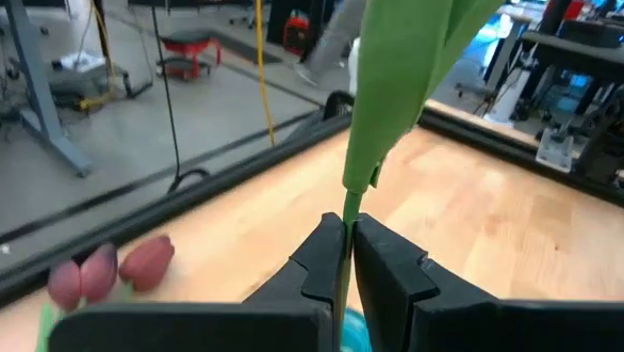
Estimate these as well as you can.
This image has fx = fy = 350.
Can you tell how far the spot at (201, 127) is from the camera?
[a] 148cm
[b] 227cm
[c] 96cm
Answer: [b] 227cm
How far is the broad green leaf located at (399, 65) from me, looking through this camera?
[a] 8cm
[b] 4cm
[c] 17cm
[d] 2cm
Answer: [a] 8cm
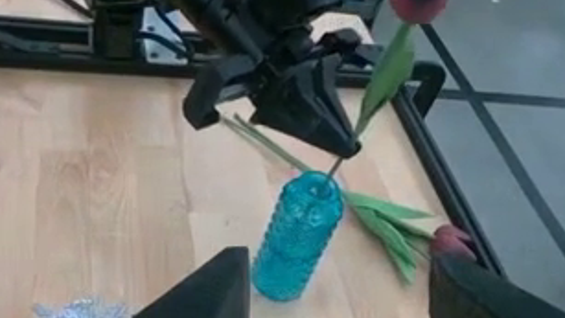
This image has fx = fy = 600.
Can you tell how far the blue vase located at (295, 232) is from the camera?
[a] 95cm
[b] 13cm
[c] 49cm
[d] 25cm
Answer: [c] 49cm
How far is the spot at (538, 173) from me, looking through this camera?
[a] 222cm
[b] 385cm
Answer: [a] 222cm
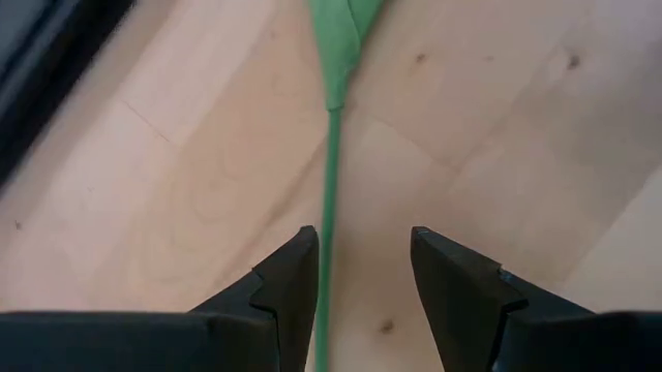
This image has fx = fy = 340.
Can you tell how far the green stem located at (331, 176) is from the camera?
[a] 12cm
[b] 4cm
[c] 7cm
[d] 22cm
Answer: [a] 12cm
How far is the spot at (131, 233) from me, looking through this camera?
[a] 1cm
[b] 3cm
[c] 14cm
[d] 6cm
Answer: [c] 14cm
